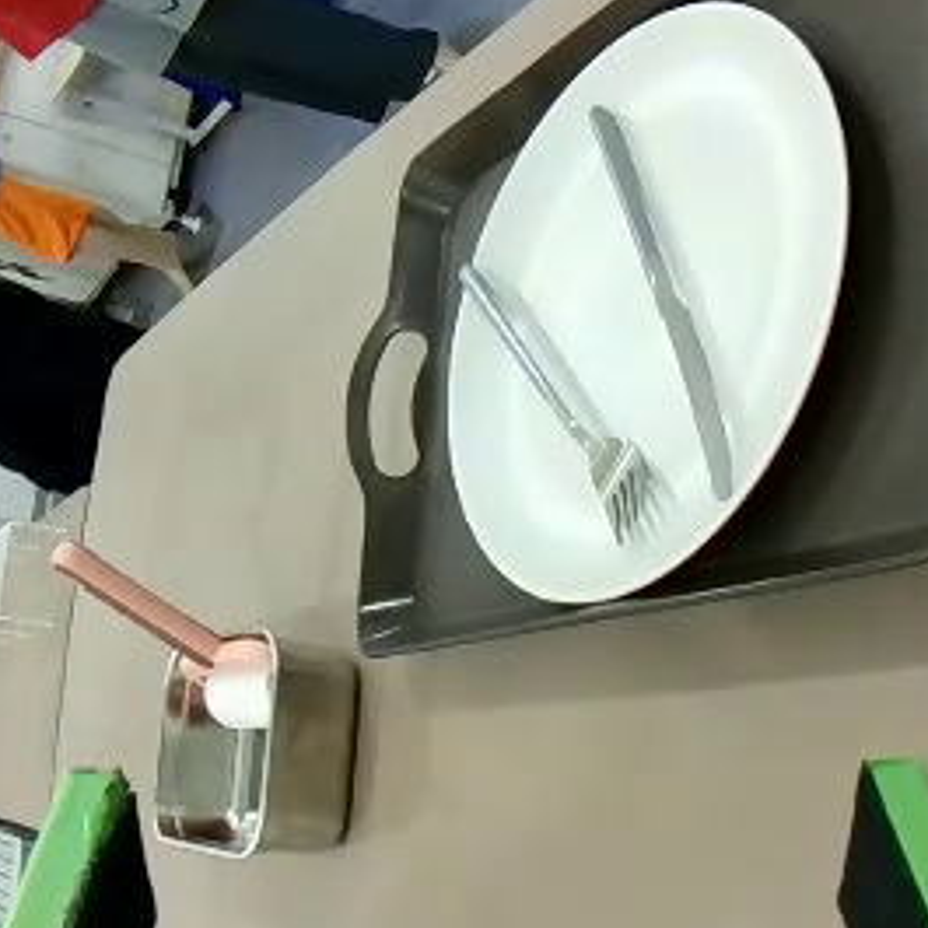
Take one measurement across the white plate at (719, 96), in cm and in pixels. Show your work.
True span: about 25.4 cm
Edges: (559, 599), (737, 5)
Apparent span = sqrt((737 - 559)^2 + (599 - 5)^2) = 620 px
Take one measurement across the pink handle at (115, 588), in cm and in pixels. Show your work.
True span: about 10.8 cm
Edges: (58, 551), (216, 655)
Apparent span = sqrt((216 - 58)^2 + (655 - 551)^2) = 189 px
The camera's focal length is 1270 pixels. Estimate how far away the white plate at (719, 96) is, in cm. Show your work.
Depth = focal length * true span / apparent span = 1270 * 25.4 / 620 = 52.0 cm
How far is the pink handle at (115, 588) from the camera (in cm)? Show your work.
Depth = focal length * true span / apparent span = 1270 * 10.8 / 189 = 72.6 cm
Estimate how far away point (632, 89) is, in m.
0.553
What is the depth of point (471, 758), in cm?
58.3
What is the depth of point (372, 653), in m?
0.622
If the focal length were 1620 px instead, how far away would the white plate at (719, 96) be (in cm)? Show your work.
Depth = focal length * true span / apparent span = 1620 * 25.4 / 620 = 66.4 cm
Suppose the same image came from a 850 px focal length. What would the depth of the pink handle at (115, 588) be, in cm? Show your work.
Depth = focal length * true span / apparent span = 850 * 10.8 / 189 = 48.6 cm
